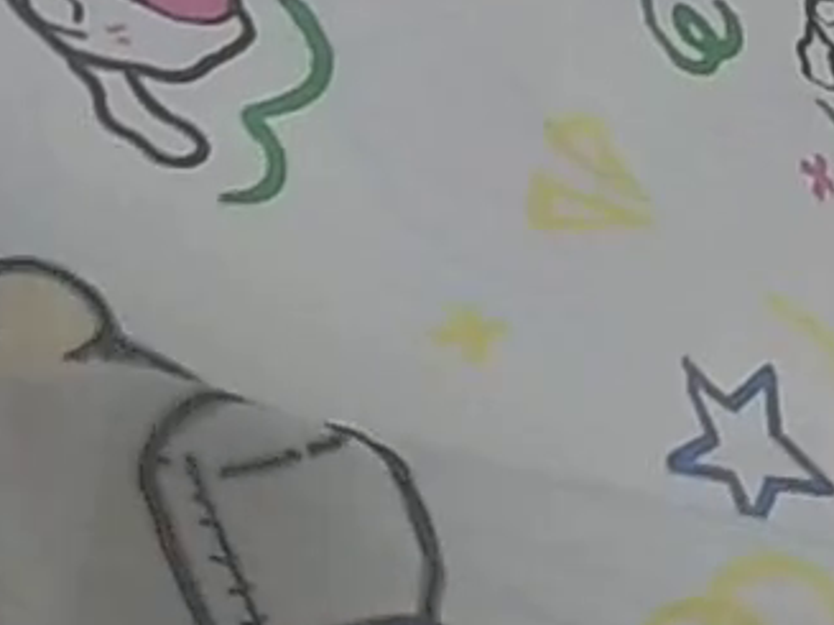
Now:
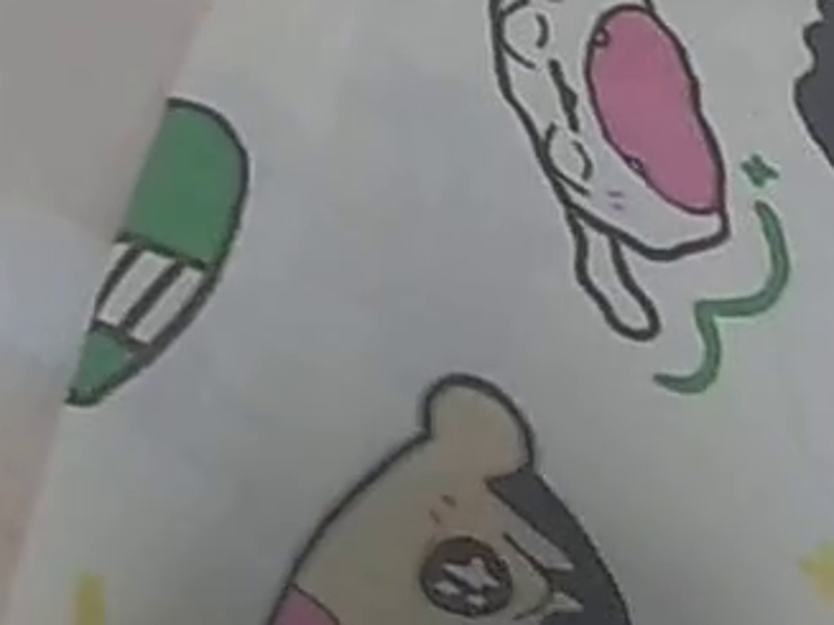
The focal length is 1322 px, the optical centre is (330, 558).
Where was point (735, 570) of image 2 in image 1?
[367, 362]
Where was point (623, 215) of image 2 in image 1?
[133, 47]
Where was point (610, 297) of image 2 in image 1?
[144, 132]
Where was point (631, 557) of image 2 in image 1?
[247, 386]
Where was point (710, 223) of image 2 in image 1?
[231, 28]
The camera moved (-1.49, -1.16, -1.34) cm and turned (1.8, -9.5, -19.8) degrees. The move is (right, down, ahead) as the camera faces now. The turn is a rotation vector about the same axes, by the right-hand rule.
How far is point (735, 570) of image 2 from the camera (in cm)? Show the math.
In image 1: (367, 362)
Lens distortion: too large to triangulate
Depth ≈ 15.4 cm
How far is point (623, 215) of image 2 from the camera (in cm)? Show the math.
In image 1: (133, 47)
Lens distortion: too large to triangulate
Depth ≈ 15.8 cm
